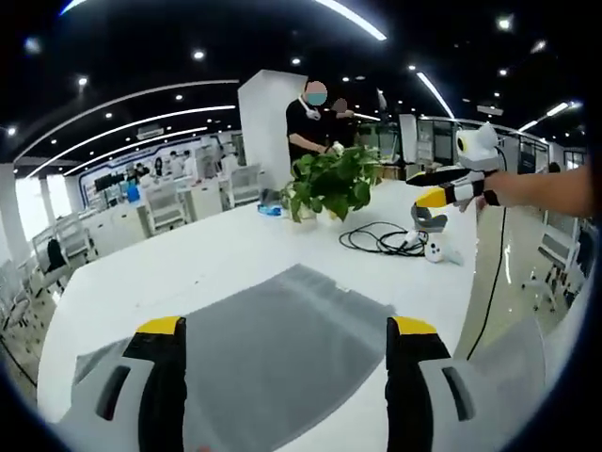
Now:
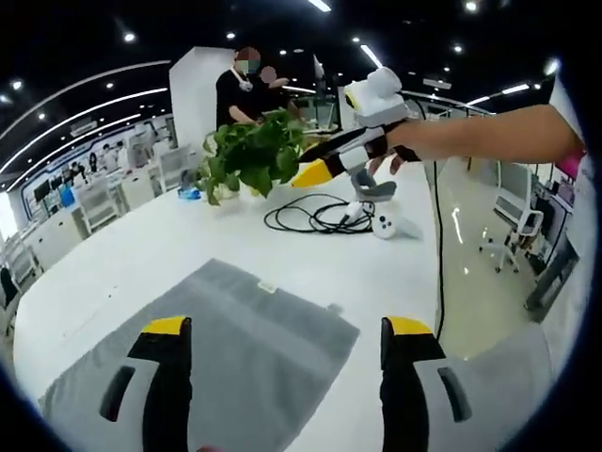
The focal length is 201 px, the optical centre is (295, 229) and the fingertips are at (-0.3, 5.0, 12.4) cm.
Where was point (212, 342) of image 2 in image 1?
[294, 324]
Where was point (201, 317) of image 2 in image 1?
[286, 305]
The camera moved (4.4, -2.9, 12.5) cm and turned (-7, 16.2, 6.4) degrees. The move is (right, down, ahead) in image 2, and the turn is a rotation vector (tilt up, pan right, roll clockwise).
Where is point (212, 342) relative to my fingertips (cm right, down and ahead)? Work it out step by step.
In image 1: (294, 324)
Lens distortion: too large to triangulate
Estimated depth ≈ 25.0 cm
Right of the camera ≈ -12.6 cm
Down from the camera ≈ 17.0 cm
From the fingertips = (right, down, depth) − fingertips = (-12.6, 17.0, 25.0) − (-0.3, 5.0, 12.4) = (-12.3, 12.0, 12.6) cm
Is that point where the fingertips would close? no
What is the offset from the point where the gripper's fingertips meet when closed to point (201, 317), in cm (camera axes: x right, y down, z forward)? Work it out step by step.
In image 1: (286, 305)
Lens distortion: too large to triangulate
Estimated depth ≈ 29.0 cm
Right of the camera ≈ -15.8 cm
Down from the camera ≈ 14.9 cm
From the fingertips = (right, down, depth) − fingertips = (-15.8, 14.9, 29.0) − (-0.3, 5.0, 12.4) = (-15.5, 9.9, 16.6) cm
Is that point where the fingertips would close? no
